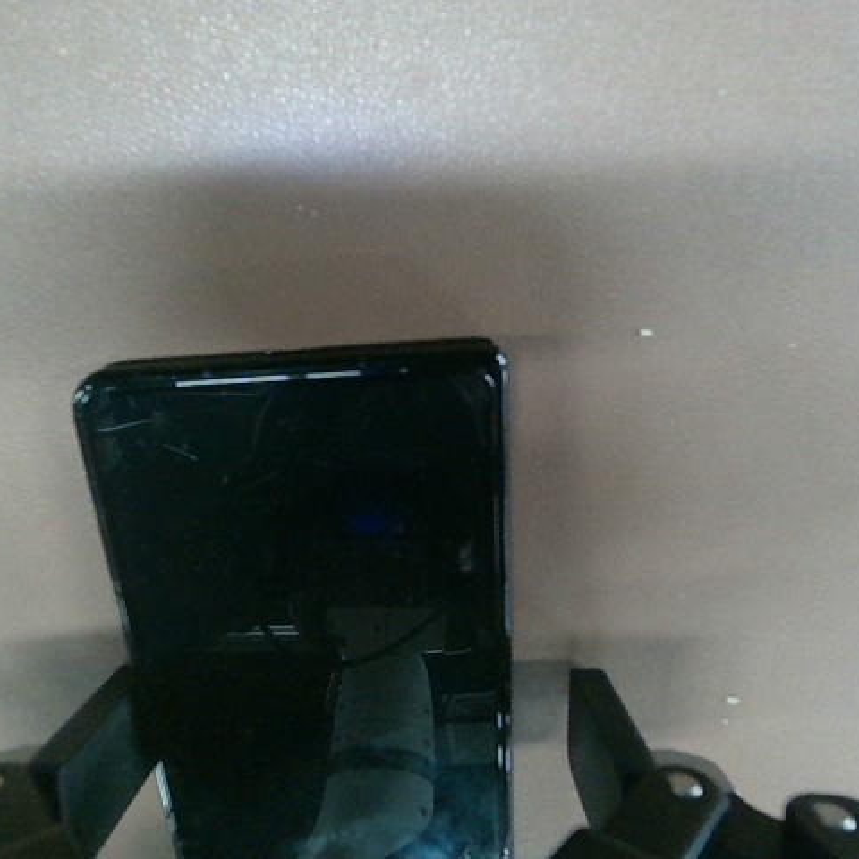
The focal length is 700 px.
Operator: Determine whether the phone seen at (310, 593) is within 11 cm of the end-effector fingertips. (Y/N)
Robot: Y.
